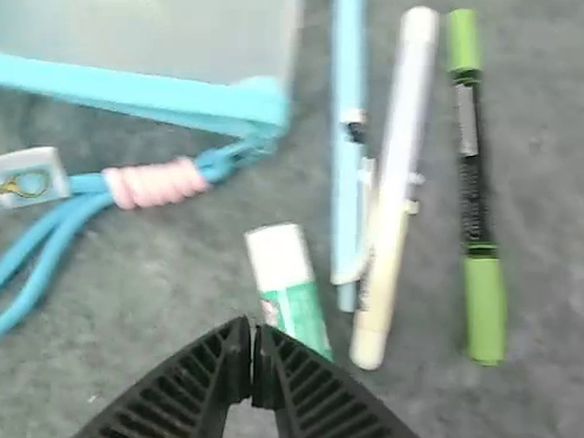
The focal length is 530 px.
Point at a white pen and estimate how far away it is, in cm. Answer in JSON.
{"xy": [393, 183], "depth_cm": 20.3}
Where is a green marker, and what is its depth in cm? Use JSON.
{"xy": [470, 183], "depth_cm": 20.9}
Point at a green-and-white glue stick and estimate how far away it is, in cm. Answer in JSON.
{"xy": [291, 287], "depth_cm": 18.8}
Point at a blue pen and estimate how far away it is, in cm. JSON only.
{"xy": [348, 125], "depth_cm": 20.5}
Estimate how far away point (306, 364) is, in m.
0.11
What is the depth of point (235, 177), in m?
0.20
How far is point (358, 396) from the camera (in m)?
0.10
